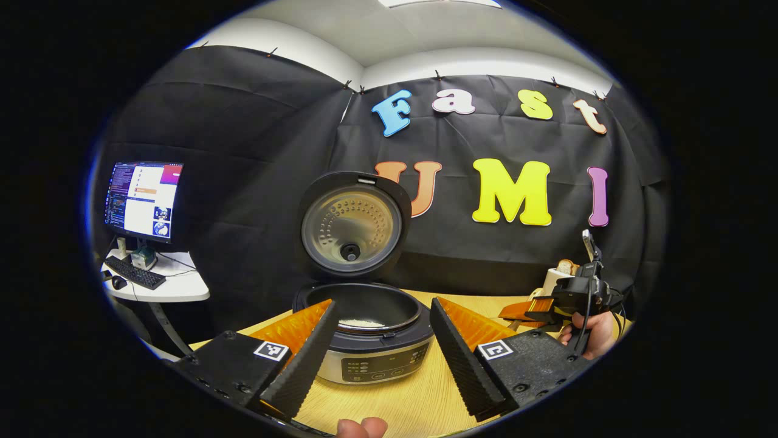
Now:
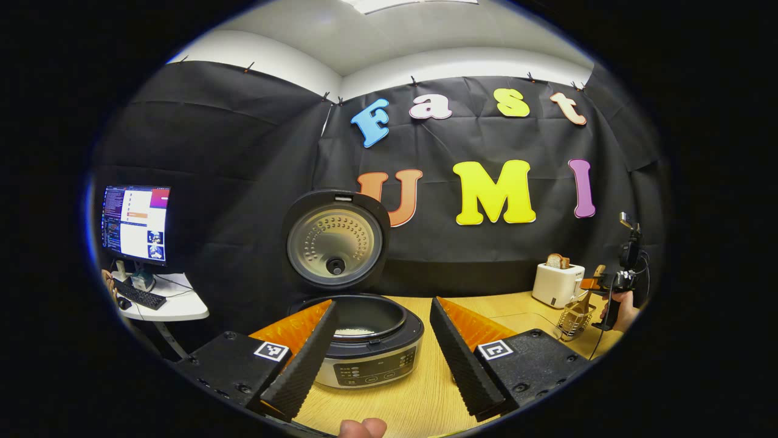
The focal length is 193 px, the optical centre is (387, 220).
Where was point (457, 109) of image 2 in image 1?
[481, 106]
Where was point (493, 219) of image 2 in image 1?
[510, 218]
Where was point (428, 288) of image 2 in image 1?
[438, 283]
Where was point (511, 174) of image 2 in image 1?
[531, 175]
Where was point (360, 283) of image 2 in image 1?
[374, 271]
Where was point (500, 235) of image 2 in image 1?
[515, 235]
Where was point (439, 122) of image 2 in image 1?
[461, 117]
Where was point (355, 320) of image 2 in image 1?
[366, 311]
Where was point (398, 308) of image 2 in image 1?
[413, 301]
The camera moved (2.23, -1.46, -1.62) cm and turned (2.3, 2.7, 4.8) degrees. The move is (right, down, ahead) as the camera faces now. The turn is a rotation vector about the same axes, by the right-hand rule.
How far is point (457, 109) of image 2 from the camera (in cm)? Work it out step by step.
Match in image 1: (481, 106)
Lens distortion: too large to triangulate
Depth by eye ≈ 74.6 cm
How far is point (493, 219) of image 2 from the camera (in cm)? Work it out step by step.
Match in image 1: (510, 218)
Lens distortion: too large to triangulate
Depth by eye ≈ 66.0 cm
